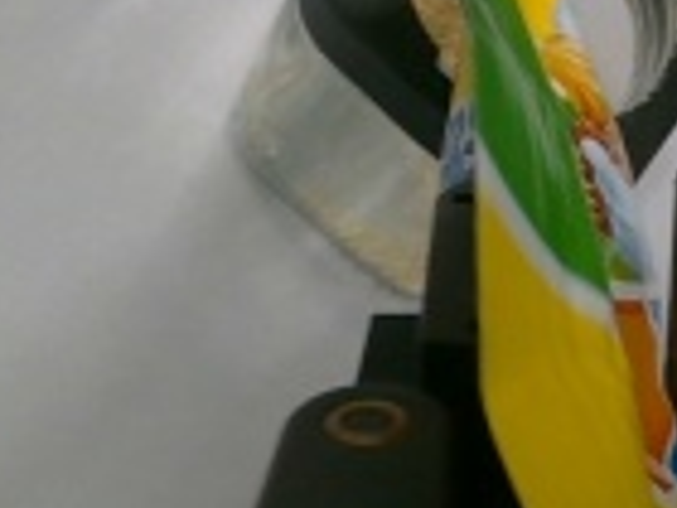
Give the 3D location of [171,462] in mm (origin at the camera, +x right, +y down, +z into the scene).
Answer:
(-35, 45, 233)

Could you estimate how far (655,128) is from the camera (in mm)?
192

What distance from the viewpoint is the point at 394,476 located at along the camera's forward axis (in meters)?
0.068

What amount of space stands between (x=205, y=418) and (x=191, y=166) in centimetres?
5.8

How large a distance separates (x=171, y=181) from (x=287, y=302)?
0.039m

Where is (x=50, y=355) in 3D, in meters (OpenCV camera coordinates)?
(-0.059, 0.021, 0.232)

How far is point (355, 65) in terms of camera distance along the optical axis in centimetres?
18.9

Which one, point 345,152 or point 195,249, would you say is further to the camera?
point 195,249

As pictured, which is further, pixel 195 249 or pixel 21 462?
pixel 195 249

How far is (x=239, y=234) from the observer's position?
25.0 cm

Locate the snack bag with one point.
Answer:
(563, 321)

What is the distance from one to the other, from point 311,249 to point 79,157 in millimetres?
56

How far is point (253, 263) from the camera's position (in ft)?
0.818

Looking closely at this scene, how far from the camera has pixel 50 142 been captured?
24.4 centimetres

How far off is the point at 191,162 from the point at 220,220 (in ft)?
0.050

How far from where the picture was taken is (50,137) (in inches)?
9.61

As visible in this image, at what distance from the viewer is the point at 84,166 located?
0.245m
